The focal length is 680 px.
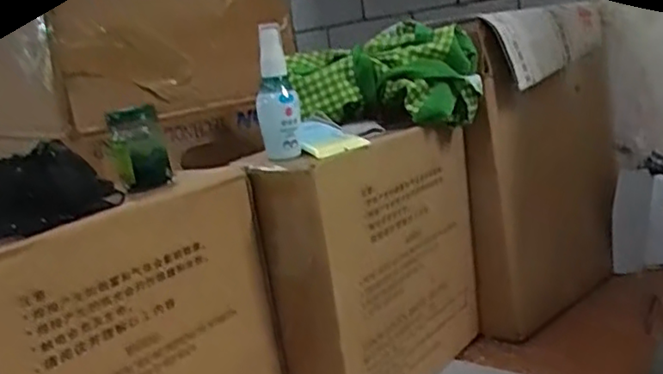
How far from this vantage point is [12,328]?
0.419 meters

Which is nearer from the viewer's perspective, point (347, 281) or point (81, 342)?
point (81, 342)

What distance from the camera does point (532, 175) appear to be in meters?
0.820

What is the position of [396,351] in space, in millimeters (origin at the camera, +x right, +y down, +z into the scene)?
(65, 164, 681)

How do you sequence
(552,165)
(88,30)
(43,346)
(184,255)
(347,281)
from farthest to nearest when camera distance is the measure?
(552,165) → (88,30) → (347,281) → (184,255) → (43,346)

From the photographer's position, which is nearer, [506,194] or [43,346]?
[43,346]

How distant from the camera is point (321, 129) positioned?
682 mm

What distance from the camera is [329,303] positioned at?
0.598 m

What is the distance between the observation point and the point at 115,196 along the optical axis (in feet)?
1.710

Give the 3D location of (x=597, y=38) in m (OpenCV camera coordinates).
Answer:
(0.361, -0.202, 0.931)

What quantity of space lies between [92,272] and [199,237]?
4.07 inches

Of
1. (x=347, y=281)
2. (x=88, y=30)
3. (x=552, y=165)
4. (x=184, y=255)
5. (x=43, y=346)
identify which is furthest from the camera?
(x=552, y=165)

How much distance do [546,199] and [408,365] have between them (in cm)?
28.1

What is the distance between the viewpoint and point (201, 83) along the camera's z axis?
2.711ft

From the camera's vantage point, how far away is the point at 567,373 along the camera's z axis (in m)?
0.736

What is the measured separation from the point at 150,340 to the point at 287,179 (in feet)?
0.583

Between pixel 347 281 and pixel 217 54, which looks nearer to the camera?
pixel 347 281

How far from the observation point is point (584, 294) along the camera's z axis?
0.917 meters

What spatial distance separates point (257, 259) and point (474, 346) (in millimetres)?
343

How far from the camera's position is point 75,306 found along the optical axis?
46.4cm

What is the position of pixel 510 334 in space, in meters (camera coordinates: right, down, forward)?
(0.216, 0.177, 0.824)

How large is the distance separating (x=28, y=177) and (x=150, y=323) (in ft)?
0.461

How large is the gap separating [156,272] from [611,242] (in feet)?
2.314
